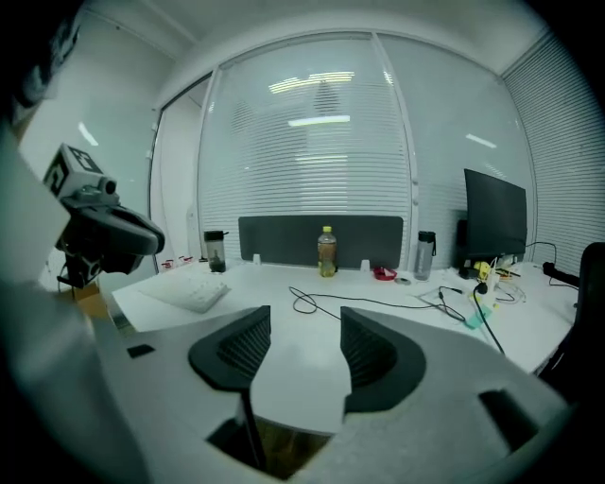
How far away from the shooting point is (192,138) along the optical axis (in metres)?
1.636

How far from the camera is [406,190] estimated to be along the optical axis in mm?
563

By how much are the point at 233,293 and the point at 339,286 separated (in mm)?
376

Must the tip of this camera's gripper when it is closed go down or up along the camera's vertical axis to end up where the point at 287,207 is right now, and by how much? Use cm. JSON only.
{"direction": "up", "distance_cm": 20.4}

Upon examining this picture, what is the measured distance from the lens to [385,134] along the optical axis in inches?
21.45

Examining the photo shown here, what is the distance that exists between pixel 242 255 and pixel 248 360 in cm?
75.3

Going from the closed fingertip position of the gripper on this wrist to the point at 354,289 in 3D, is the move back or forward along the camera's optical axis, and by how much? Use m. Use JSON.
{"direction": "forward", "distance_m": 0.365}

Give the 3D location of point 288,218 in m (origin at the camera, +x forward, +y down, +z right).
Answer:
(0.664, -0.088, -0.071)

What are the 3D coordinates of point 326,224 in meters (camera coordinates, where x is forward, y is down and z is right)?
(0.629, -0.058, 0.103)

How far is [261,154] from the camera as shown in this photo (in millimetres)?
698

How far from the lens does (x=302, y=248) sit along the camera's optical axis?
26.45 inches

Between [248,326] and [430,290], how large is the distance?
610mm

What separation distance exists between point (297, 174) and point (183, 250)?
2.081 meters

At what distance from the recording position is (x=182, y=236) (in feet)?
5.590

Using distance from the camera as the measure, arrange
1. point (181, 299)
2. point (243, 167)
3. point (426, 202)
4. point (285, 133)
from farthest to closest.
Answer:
point (243, 167) → point (285, 133) → point (426, 202) → point (181, 299)

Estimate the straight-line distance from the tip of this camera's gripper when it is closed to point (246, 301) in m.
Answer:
0.373

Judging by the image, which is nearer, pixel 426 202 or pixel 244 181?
pixel 426 202

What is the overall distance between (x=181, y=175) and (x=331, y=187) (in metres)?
2.253

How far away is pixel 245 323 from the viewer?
0.075 meters

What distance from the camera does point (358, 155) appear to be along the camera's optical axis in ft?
1.944

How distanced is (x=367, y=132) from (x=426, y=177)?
0.358 metres

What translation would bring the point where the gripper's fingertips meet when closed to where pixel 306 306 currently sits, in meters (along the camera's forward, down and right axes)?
(0.277, 0.146, 0.016)

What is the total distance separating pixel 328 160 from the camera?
0.628 metres

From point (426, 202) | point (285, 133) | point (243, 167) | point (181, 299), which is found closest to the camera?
point (181, 299)

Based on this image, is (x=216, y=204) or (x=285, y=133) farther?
(x=216, y=204)

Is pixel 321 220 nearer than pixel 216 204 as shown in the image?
Yes

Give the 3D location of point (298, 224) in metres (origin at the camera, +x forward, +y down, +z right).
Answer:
(0.659, -0.061, -0.026)
